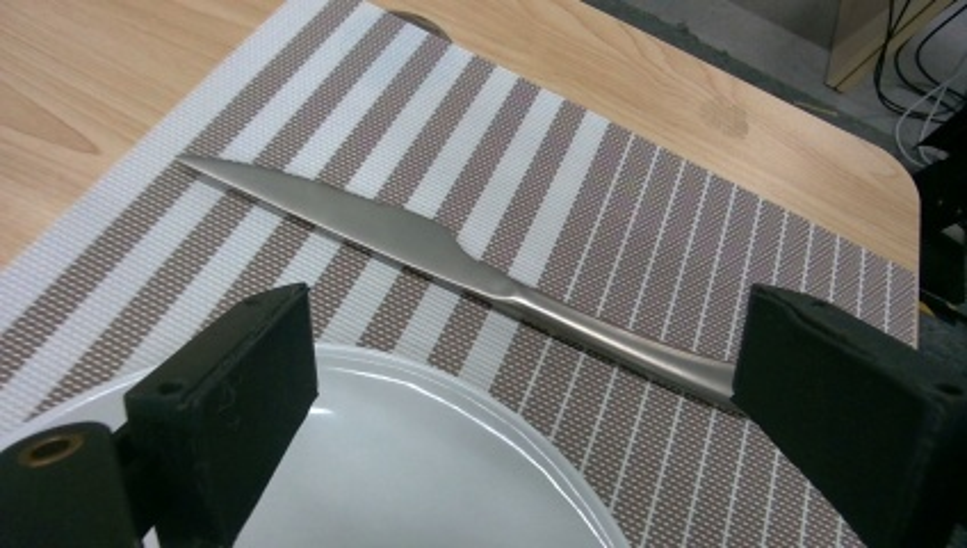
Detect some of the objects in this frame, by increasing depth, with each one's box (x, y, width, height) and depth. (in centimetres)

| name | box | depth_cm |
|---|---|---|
| white plate | [0, 345, 627, 203] | 14.1 |
| silver metal knife | [178, 155, 556, 256] | 17.5 |
| striped placemat | [0, 0, 915, 546] | 19.9 |

